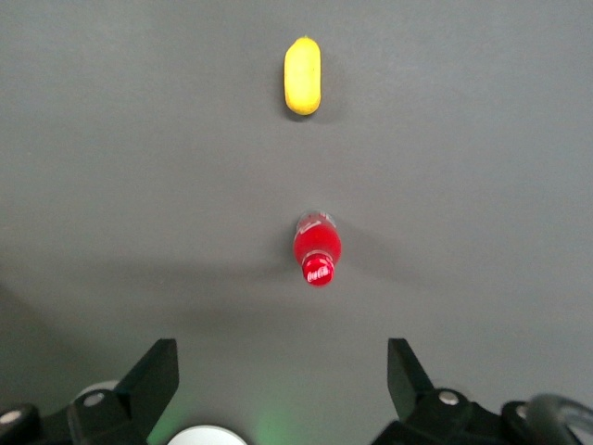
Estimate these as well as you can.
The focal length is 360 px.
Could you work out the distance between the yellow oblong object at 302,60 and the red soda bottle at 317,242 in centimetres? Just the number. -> 21
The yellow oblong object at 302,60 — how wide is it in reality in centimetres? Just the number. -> 4
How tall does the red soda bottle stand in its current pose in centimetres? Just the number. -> 19
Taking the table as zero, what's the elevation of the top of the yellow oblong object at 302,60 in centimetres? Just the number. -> 5
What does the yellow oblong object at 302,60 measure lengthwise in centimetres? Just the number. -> 8
